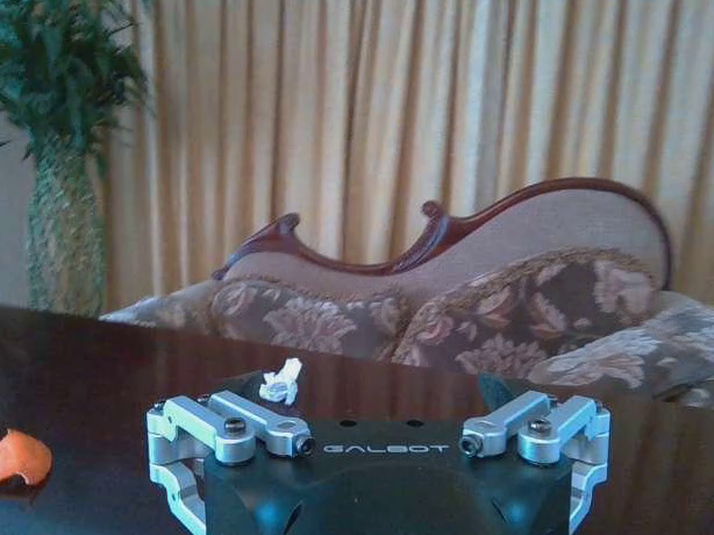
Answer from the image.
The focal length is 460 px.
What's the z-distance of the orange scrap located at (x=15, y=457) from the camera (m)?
0.325 m

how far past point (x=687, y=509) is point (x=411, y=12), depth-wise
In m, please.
1.757 m

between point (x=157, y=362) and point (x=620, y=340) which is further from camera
point (x=620, y=340)

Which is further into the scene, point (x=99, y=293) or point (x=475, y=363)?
point (x=99, y=293)

